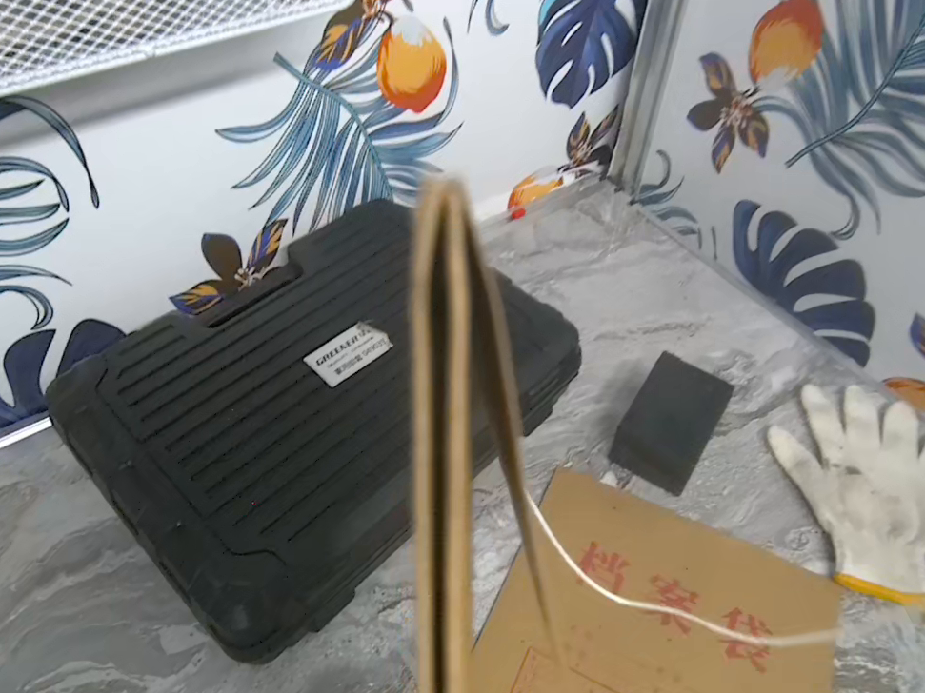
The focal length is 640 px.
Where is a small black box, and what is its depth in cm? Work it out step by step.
Position in the image: (677, 407)
Endpoints: (641, 476), (697, 368)
Size in the image = √((697 - 641)² + (476 - 368)²) = 122 px
Real size ≈ 10.7 cm
Distance = focal length × real size / size in the image = 640 × 10.7 / 122 = 56.1 cm
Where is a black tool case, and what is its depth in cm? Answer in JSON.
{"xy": [251, 467], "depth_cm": 45.3}
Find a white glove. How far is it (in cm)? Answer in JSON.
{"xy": [874, 491], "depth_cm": 55.2}
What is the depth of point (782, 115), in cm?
67.7
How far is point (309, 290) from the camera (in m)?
0.560
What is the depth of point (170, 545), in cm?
42.1
